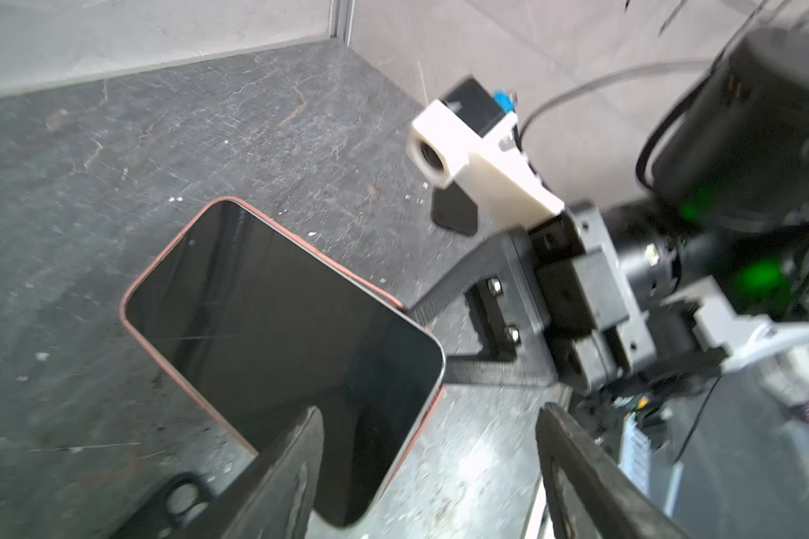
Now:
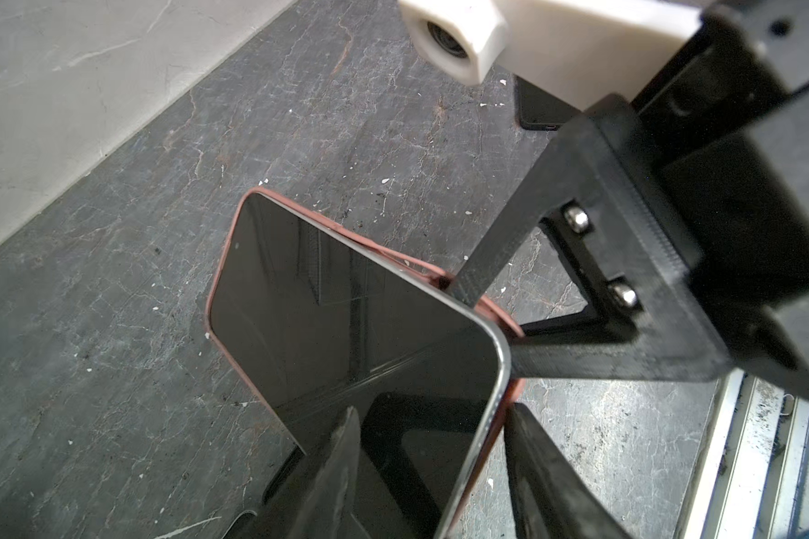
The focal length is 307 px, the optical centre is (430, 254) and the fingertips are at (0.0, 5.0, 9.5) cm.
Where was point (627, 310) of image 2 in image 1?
[512, 344]
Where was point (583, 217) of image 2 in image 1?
[498, 286]
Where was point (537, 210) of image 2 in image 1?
[474, 276]
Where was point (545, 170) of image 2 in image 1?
[483, 255]
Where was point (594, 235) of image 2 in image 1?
[503, 297]
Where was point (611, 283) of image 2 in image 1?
[506, 326]
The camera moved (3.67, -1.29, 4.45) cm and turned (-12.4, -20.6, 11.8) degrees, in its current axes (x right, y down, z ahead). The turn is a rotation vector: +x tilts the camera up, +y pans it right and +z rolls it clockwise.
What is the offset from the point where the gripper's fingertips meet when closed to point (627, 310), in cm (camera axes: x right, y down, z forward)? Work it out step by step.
Same point in image 1: (512, 344)
Lens distortion: small, but non-square pixels can throw off triangulation
Depth ≈ 7.7 cm
Right of the camera = (x − centre x) × depth / focal length = (627 − 430) × 7.7 / 307 = 4.9 cm
Down from the camera = (y − centre y) × depth / focal length = (310 − 254) × 7.7 / 307 = 1.4 cm
From the fingertips = (right, down, depth) − fingertips = (4.9, 1.4, 7.7) − (0.0, 5.0, 9.5) = (4.9, -3.6, -1.8) cm
Between the fingers? no
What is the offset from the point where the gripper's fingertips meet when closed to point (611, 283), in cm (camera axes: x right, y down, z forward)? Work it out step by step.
Same point in image 1: (506, 326)
Lens distortion: small, but non-square pixels can throw off triangulation
Depth ≈ 7.8 cm
Right of the camera = (x − centre x) × depth / focal length = (611 − 430) × 7.8 / 307 = 4.6 cm
Down from the camera = (y − centre y) × depth / focal length = (283 − 254) × 7.8 / 307 = 0.7 cm
From the fingertips = (right, down, depth) − fingertips = (4.6, 0.7, 7.8) − (0.0, 5.0, 9.5) = (4.6, -4.3, -1.7) cm
Between the fingers? no
